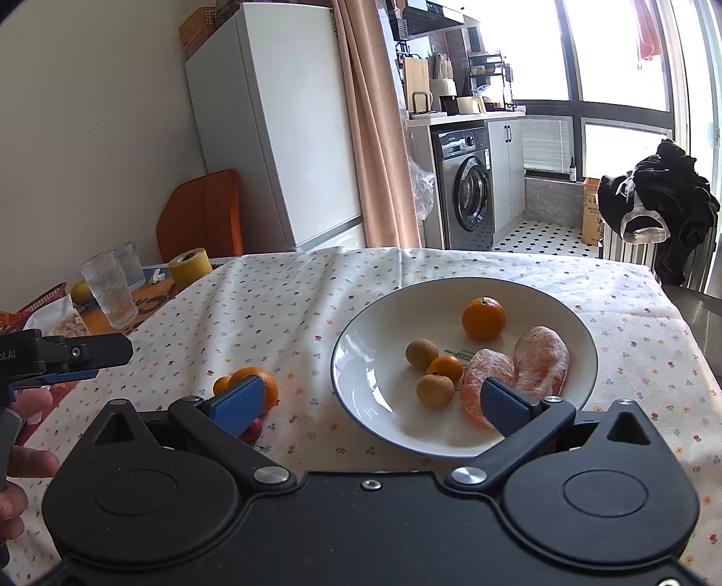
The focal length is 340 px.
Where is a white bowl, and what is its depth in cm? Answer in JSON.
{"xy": [374, 381], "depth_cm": 26.4}
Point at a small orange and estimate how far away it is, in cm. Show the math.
Location: (485, 316)
Opposite edges: (468, 334), (499, 303)
Size in pixels = √((499 - 468)² + (334 - 303)²) = 44 px
Physical size ≈ 3.9 cm
Depth = focal length × physical size / size in pixels = 340 × 3.9 / 44 = 30.1 cm
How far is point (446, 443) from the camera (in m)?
0.207
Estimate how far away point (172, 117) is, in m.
1.067
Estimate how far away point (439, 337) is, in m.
0.306
